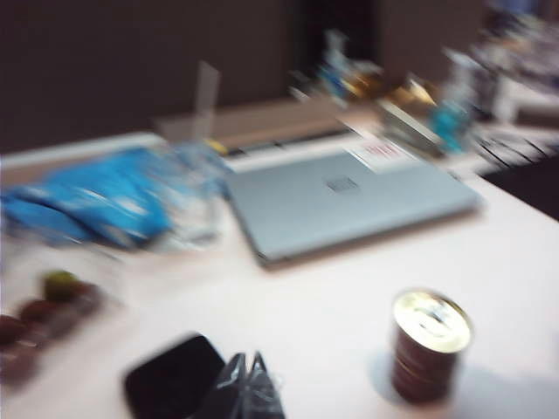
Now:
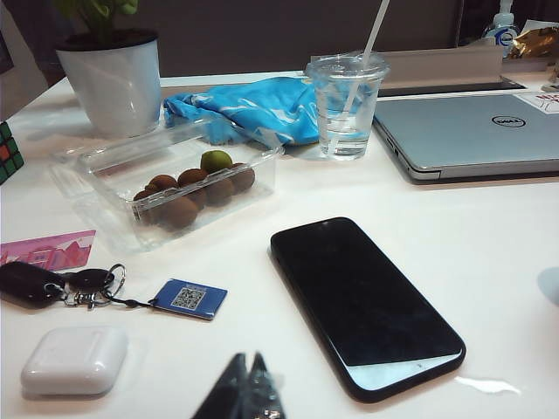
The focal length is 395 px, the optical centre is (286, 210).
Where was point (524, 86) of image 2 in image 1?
[355, 131]
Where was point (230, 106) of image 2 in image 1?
[69, 202]
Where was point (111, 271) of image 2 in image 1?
out of view
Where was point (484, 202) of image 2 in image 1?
[325, 280]
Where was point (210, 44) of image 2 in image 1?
[43, 117]
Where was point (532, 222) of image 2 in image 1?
[363, 296]
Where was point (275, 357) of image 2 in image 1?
out of view
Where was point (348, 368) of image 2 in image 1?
out of view
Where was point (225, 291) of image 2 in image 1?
out of view
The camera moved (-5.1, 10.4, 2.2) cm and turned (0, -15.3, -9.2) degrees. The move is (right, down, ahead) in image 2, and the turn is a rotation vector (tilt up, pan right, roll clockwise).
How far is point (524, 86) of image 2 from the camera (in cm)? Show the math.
In image 1: (355, 131)
Lens distortion: small
Corrected for the turn = (355, 131) rotated by (0, 15.3, 9.2) degrees = (485, 146)
Parallax in y = 146 - 86 = 60 px
Pixels from centre = 146 - 210 = -64 px
Depth = (focal length × move down - pixels from centre × move ahead) / parallax = (395 × 10.4 - (-64) × 2.2) / 60 = (4108 - (-140.8)) / 60 = 4248.8 / 60 = 70.8 cm
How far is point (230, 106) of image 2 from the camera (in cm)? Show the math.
In image 1: (69, 202)
Lens distortion: small
Corrected for the turn = (69, 202) rotated by (0, 15.3, 9.2) degrees = (194, 180)
Parallax in y = 180 - 106 = 74 px
Pixels from centre = 180 - 210 = -30 px
Depth = (focal length × move down - pixels from centre × move ahead) / parallax = (395 × 10.4 - (-30) × 2.2) / 74 = (4108 - (-66)) / 74 = 4174 / 74 = 56.4 cm
